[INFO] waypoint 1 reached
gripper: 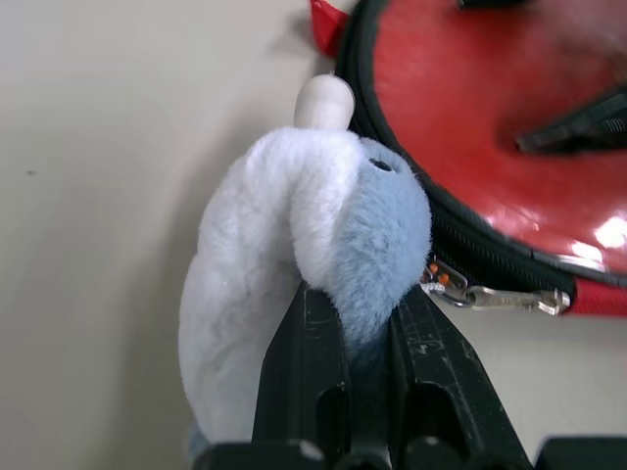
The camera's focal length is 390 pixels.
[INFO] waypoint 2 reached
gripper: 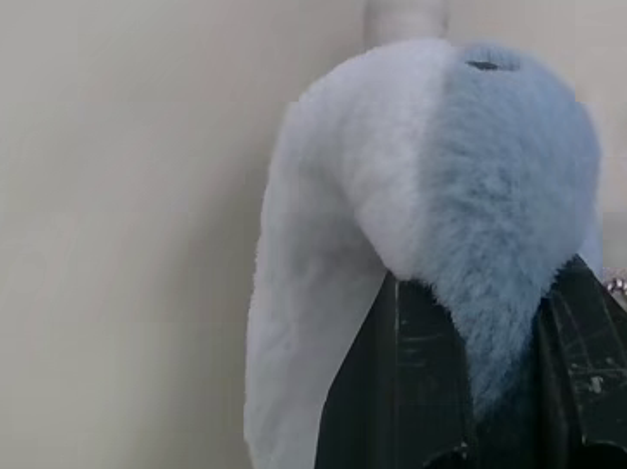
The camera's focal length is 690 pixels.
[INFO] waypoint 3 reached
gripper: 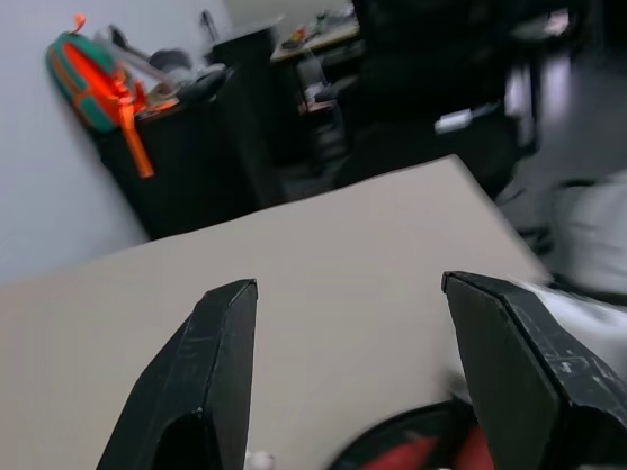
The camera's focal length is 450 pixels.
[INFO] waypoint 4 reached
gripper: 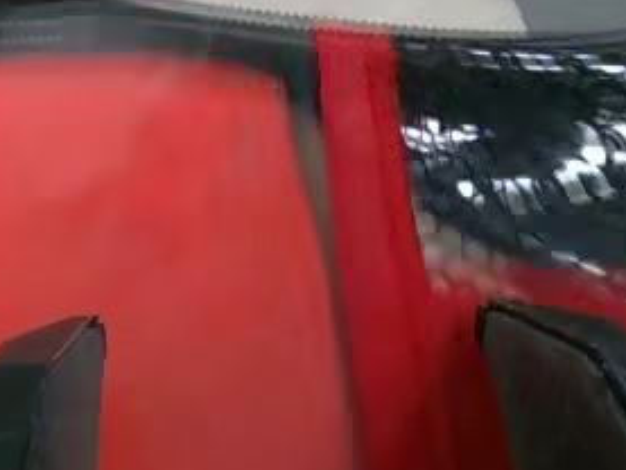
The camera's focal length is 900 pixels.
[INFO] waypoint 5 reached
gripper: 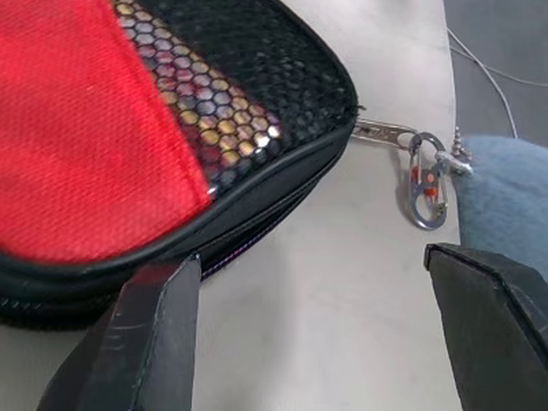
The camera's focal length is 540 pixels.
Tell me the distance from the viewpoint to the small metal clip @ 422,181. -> 0.178 meters
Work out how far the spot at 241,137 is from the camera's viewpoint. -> 0.127 meters
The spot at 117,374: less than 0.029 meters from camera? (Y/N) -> N
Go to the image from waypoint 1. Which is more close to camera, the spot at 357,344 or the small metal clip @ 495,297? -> The spot at 357,344
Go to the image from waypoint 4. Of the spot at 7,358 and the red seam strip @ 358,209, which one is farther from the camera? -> The red seam strip @ 358,209
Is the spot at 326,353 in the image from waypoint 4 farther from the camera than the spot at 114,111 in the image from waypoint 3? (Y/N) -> N
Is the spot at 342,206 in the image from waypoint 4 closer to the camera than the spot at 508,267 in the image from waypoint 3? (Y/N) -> Y
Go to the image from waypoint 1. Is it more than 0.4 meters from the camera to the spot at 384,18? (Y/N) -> N
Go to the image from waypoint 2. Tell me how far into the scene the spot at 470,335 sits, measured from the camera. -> 0.070 meters
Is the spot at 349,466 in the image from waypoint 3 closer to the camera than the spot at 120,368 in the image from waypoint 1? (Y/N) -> N
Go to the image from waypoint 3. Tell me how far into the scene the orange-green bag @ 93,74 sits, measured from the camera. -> 1.057 meters
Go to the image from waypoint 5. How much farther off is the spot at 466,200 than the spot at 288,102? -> 0.034 meters
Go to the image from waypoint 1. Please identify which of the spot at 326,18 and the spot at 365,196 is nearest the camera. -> The spot at 365,196
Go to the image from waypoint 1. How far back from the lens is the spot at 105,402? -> 0.113 meters
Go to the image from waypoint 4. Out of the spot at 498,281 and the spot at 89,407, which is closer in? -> The spot at 89,407
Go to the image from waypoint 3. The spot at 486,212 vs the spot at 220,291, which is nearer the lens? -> The spot at 220,291
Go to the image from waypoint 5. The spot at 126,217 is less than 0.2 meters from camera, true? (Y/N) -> Y
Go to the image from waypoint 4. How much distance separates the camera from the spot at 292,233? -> 0.122 meters
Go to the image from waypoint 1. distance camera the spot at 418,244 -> 0.078 meters
